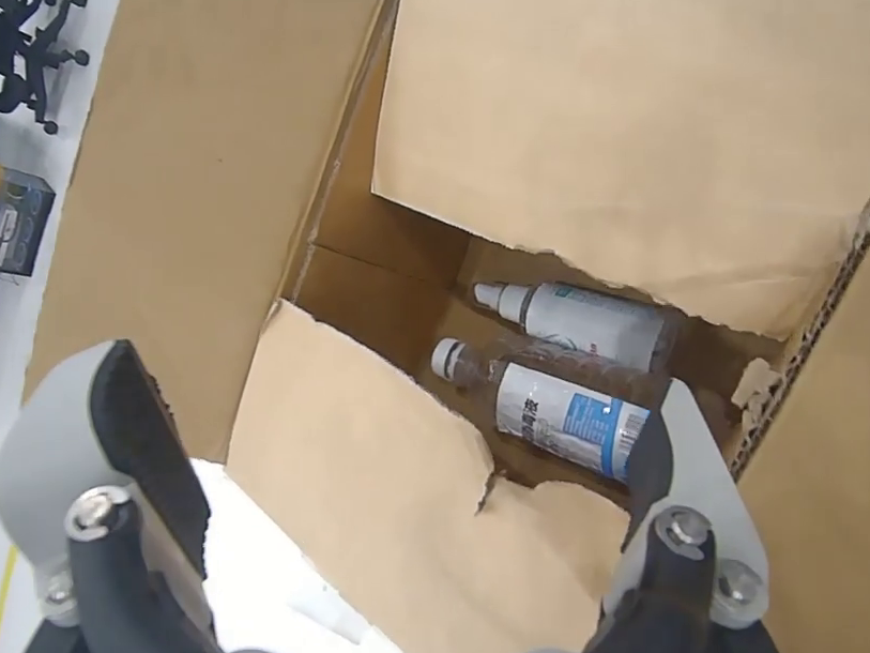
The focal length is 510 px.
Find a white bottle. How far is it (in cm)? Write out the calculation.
Position in the image: (596, 327)
Opposite edges: (559, 344), (577, 287)
Size in pixels = sqrt((577 - 559)^2 + (344 - 287)^2) = 60 px
Actual size ≈ 3.8 cm
Depth = focal length * actual size / size in pixels = 510 * 3.8 / 60 = 32.3 cm
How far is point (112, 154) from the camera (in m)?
0.25
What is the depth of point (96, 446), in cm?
8.2
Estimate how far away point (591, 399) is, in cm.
28.6
